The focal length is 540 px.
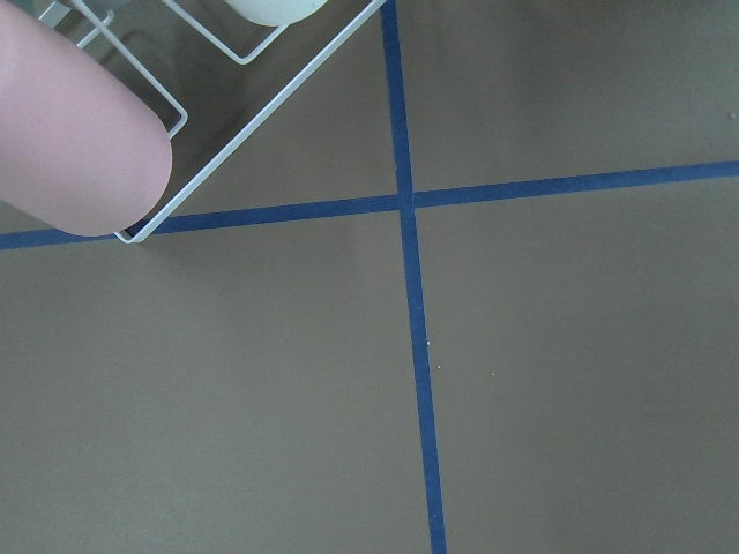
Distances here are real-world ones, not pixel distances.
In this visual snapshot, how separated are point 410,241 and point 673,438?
21.3 cm

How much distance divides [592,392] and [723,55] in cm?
22.4

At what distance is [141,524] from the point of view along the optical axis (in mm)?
352

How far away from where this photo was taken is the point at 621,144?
1.091 ft

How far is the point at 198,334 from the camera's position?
34.2 cm

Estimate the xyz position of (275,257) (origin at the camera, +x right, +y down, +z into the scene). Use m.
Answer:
(-0.060, -0.014, 0.338)

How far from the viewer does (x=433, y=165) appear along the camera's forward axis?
33.4 centimetres

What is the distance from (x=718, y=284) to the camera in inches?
13.36

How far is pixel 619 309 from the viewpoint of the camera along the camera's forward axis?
0.341 meters

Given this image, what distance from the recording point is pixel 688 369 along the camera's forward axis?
1.127 feet

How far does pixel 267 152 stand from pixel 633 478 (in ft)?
1.033

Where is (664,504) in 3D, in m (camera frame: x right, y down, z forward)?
(0.193, 0.148, 0.351)

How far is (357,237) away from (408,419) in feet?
0.400

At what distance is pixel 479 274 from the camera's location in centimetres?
33.9

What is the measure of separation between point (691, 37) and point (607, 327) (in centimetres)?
18.5

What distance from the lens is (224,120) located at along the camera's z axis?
0.332 metres

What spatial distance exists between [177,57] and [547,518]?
14.81 inches

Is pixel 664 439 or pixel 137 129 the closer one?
pixel 137 129

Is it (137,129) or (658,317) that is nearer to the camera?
(137,129)

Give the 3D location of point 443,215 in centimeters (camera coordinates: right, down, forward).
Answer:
(4.6, -4.1, 33.6)
